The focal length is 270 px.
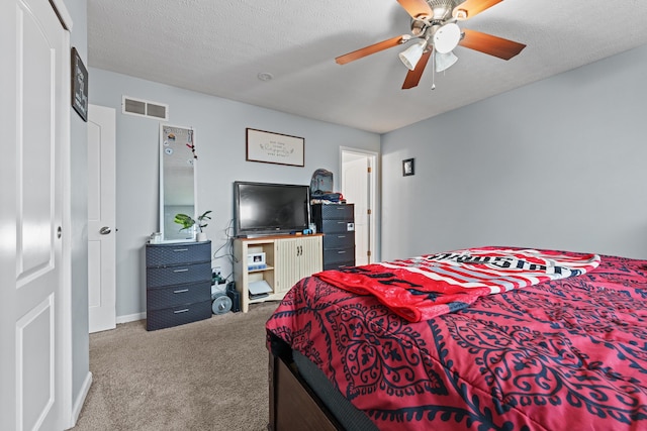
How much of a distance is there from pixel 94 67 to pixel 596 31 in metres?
4.30

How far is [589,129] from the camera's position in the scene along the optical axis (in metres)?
2.51

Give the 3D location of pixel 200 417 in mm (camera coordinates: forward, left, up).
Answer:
(1446, 657, -1082)

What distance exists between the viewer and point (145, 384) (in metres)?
1.73

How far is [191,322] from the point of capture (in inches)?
106

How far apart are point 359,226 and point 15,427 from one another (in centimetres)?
457

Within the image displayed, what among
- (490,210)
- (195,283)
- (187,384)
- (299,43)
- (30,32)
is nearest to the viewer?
(30,32)

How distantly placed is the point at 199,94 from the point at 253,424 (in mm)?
3212

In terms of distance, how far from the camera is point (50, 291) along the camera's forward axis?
1.22 metres

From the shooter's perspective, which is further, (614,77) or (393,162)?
(393,162)

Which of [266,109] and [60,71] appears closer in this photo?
[60,71]

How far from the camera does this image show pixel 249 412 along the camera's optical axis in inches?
58.5

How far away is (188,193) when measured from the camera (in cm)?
300

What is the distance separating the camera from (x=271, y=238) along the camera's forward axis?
3.20 m

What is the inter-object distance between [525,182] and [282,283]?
2.96 m

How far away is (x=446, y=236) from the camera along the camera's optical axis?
12.3 ft

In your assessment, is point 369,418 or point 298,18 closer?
point 369,418

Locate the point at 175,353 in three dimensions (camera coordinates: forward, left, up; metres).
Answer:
(2.09, 1.15, -1.07)

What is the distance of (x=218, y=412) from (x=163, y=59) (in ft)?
9.24

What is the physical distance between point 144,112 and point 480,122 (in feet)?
12.6

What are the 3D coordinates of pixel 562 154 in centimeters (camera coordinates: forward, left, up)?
(268, -237, 60)

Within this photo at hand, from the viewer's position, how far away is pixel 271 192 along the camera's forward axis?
350 centimetres

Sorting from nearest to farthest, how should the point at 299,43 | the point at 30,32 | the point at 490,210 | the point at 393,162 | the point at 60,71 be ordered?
1. the point at 30,32
2. the point at 60,71
3. the point at 299,43
4. the point at 490,210
5. the point at 393,162
